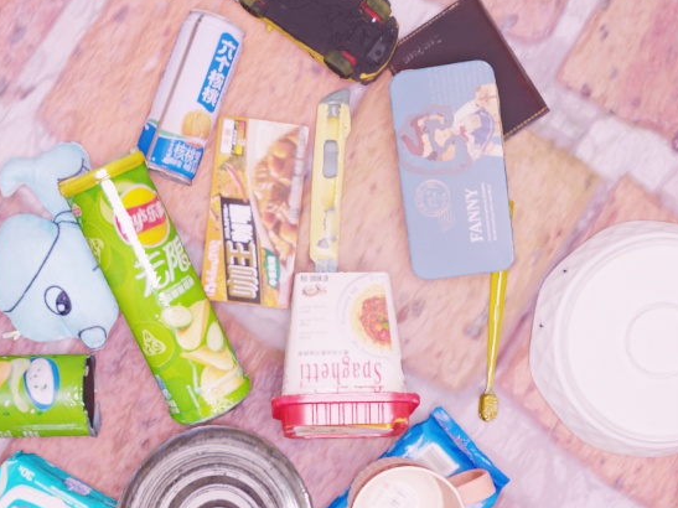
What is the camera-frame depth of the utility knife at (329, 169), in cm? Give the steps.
Opposite edges: (336, 91), (319, 272)
Real size across the line of sight ≈ 15.4 cm
Size in the image = sqrt((336 - 319)^2 + (272 - 91)^2) = 182 px
Focal length ≈ 1140 px
Depth = focal length * real size / size in the image = 1140 * 15.4 / 182 = 96.5 cm
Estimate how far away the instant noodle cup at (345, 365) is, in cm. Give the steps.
Opposite edges: (348, 272), (348, 438)
Real size across the line of sight ≈ 13.4 cm
Size in the image = 438 - 272 = 166 px
Depth = focal length * real size / size in the image = 1140 * 13.4 / 166 = 92.0 cm
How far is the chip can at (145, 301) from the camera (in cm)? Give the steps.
Opposite edges: (99, 167), (217, 417)
Real size across the line of sight ≈ 22.0 cm
Size in the image = sqrt((217 - 99)^2 + (417 - 167)^2) = 276 px
Depth = focal length * real size / size in the image = 1140 * 22.0 / 276 = 90.9 cm
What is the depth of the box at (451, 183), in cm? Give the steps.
Opposite edges: (440, 66), (467, 276)
Real size across the line of sight ≈ 17.3 cm
Size in the image = sqrt((467 - 440)^2 + (276 - 66)^2) = 212 px
Depth = focal length * real size / size in the image = 1140 * 17.3 / 212 = 93.0 cm
